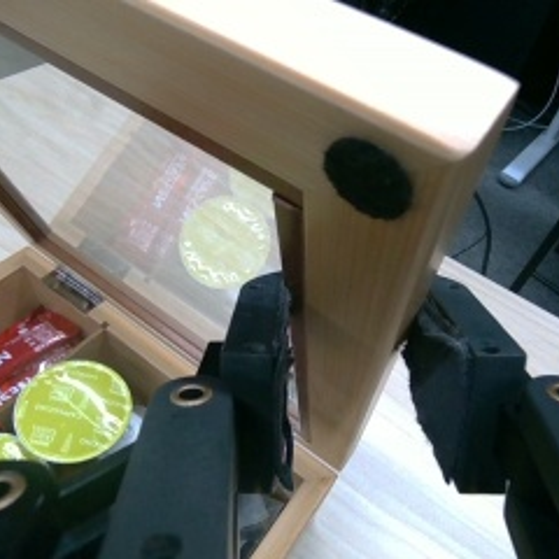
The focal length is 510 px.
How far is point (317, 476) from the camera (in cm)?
24.4
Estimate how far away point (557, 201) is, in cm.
163.6
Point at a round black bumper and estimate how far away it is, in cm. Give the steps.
Position in the image: (369, 178)
Endpoints: (333, 142), (403, 212)
Span in pixels = √((403 - 333)² + (212 - 142)²) = 99 px
Real span ≈ 1.2 cm
Depth = focal length × real span / span in pixels = 510 × 1.2 / 99 = 6.2 cm
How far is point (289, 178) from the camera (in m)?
0.071
